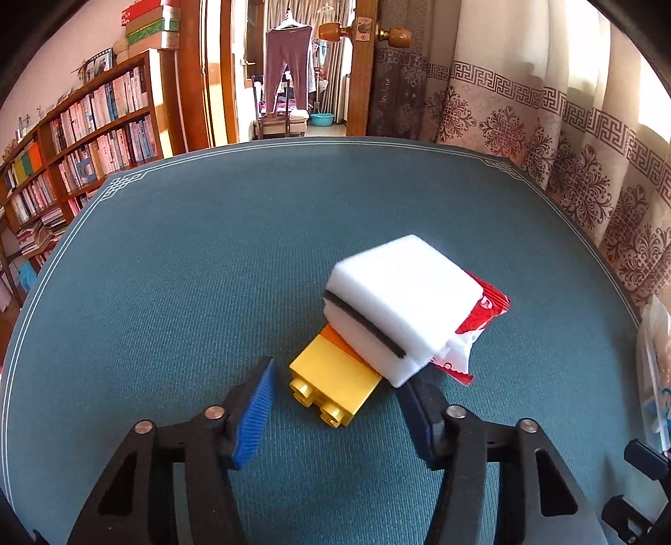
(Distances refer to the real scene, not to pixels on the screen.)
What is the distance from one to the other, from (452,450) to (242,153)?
0.381 m

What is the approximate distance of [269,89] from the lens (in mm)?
1778

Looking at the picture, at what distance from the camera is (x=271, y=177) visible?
0.255 m

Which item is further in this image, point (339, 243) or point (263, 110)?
point (263, 110)

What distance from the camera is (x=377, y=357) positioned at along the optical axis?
0.093 m

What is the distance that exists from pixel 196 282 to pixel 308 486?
0.145 metres

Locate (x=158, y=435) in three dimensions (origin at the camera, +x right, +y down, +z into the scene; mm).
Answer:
(-61, 48, 63)

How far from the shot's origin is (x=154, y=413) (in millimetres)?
104

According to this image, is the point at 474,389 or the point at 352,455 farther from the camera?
the point at 474,389

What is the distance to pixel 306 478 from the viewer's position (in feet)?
0.312

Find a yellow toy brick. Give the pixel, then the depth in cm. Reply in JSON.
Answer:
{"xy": [334, 384], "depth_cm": 9.7}

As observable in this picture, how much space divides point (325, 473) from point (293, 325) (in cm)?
8.3

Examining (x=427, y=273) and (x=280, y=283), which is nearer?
(x=427, y=273)

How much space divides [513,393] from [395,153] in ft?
1.076

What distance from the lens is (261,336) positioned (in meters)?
0.140

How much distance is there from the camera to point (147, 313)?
142 millimetres

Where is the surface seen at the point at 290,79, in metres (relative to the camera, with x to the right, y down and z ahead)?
(-0.448, -2.037, 1.784)

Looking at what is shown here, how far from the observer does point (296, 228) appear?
200 millimetres

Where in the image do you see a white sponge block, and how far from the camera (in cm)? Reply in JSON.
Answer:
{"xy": [399, 306], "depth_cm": 8.4}
